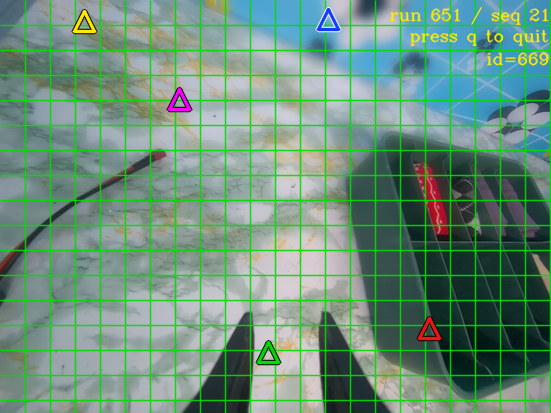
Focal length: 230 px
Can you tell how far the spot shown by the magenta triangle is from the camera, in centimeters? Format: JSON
{"estimate_cm": 27.8}
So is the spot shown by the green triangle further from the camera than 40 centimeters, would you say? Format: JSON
{"estimate": false}
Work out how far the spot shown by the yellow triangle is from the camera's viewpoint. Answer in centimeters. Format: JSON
{"estimate_cm": 26.9}
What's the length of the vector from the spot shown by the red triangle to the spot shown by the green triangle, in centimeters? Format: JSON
{"estimate_cm": 13.9}
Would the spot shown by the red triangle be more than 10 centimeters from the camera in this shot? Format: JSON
{"estimate": true}
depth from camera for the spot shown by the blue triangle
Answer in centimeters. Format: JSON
{"estimate_cm": 38.6}
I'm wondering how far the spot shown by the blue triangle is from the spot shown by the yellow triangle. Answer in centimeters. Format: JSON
{"estimate_cm": 35.6}
